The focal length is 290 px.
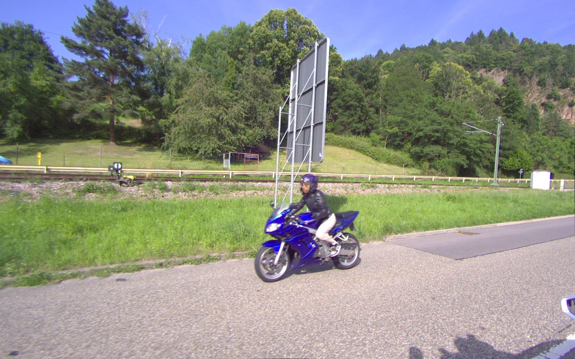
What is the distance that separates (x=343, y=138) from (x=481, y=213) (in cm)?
4831

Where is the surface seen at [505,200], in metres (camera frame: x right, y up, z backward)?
(11.48, -0.97, -15.70)

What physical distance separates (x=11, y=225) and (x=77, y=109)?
42.2 m

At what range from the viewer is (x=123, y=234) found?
586 cm

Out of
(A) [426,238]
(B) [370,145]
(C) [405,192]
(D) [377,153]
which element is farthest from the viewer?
(B) [370,145]

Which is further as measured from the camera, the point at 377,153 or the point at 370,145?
the point at 370,145

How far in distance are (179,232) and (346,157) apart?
45394mm

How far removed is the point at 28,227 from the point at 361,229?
604 centimetres

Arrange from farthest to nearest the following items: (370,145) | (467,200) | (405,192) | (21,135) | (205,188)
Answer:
(370,145)
(21,135)
(405,192)
(467,200)
(205,188)

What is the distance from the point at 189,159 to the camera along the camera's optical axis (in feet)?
116

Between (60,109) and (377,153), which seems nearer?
(60,109)

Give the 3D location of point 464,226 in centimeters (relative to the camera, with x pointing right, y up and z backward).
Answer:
(580, -142, -981)

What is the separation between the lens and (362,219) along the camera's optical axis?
5.12m

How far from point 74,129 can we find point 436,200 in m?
44.7

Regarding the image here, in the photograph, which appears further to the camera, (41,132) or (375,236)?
(41,132)

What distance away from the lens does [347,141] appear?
191 feet

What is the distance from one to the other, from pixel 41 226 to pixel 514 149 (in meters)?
73.6

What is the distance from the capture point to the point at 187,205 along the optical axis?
8756 mm

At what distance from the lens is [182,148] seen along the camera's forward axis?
40.8m

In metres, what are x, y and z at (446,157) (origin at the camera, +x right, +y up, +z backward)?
(25.55, 3.84, -48.02)

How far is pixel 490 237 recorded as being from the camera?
8156mm

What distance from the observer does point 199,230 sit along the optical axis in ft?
20.9

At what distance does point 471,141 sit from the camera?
155 ft
